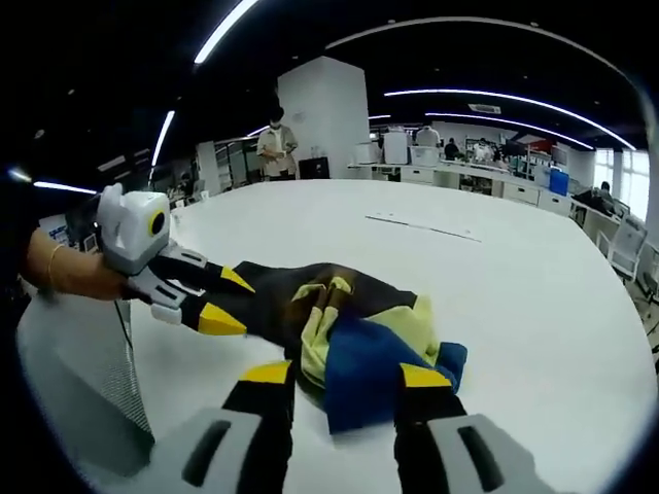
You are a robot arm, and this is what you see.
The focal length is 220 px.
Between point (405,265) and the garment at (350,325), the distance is 194 mm.
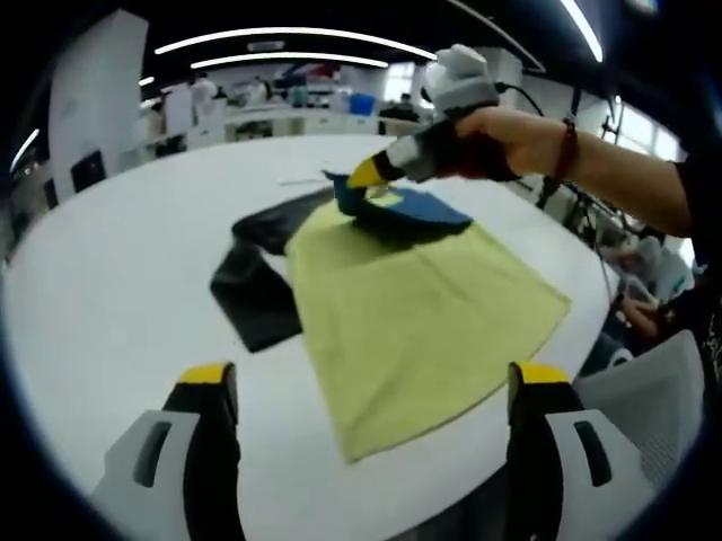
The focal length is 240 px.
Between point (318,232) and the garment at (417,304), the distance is 169 mm.
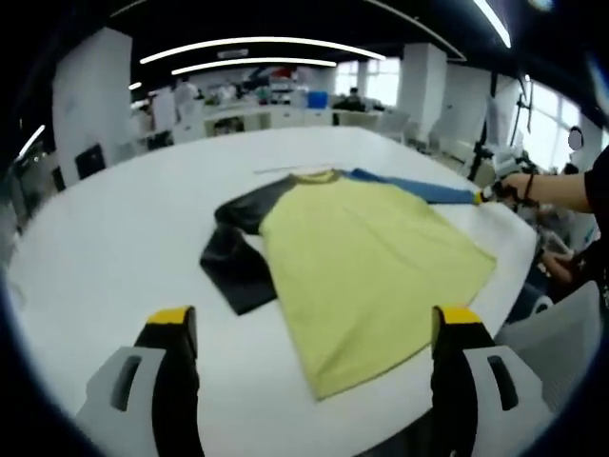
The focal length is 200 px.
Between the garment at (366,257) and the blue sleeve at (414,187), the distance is 320 mm.
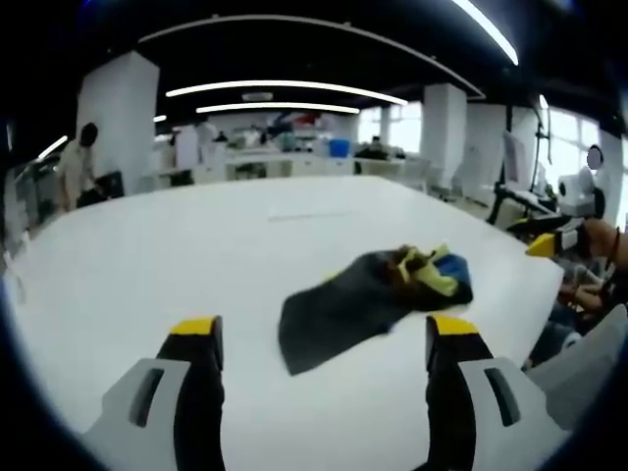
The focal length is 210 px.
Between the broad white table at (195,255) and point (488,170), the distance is 5065 mm.
